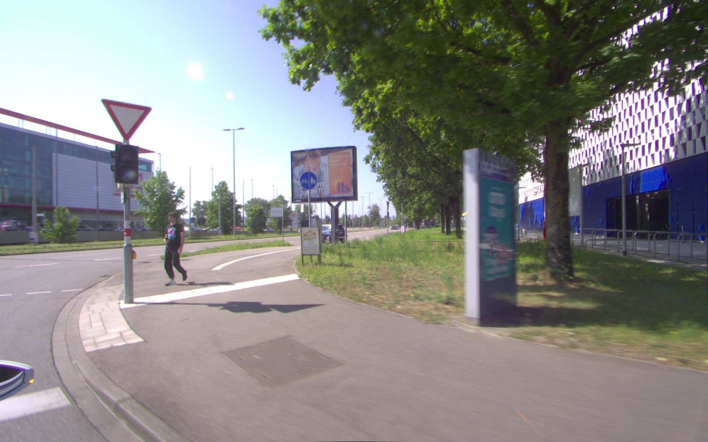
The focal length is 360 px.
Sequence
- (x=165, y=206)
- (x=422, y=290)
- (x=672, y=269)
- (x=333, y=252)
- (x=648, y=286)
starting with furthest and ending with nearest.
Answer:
(x=165, y=206), (x=333, y=252), (x=672, y=269), (x=648, y=286), (x=422, y=290)

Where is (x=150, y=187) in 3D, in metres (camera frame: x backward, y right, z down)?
(-53.93, -30.42, -5.76)

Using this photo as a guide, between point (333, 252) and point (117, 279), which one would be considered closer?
point (117, 279)

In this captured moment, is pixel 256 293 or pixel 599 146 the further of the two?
pixel 599 146

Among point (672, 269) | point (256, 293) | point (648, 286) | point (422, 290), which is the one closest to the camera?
point (422, 290)

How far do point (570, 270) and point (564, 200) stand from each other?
5.10 feet

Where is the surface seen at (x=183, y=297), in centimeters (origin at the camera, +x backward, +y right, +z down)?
(-754, -357, 139)

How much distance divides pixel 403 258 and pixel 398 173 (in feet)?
62.2

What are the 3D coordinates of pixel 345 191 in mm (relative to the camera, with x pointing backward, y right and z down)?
(-19598, -485, -1881)

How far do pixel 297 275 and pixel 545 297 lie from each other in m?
5.86

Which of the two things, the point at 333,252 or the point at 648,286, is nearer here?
the point at 648,286

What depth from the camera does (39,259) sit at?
16037 millimetres

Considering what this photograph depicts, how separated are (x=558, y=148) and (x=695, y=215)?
1841 cm

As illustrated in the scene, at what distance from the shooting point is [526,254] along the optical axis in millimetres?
15169

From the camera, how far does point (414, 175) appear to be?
36.9 metres

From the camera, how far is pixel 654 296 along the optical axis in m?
6.89

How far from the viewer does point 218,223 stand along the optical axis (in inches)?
2735

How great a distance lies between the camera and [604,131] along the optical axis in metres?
7.09

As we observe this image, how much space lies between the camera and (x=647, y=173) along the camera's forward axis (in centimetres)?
2411

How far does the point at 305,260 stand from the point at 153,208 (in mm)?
50586

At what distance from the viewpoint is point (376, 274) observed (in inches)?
394

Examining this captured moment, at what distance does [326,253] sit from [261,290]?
7090 millimetres

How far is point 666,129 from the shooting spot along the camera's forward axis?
72.4ft
